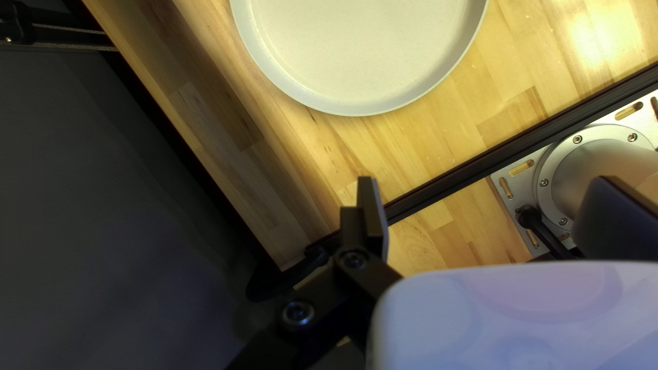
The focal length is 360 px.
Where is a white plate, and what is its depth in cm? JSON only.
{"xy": [355, 56], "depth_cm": 38.2}
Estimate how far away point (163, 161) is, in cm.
50.8
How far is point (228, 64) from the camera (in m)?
0.40
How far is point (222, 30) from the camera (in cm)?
38.6
